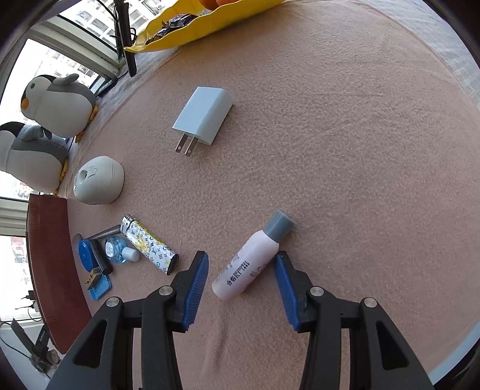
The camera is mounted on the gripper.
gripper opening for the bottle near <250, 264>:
1.9 cm
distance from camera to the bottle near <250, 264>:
10.8 cm
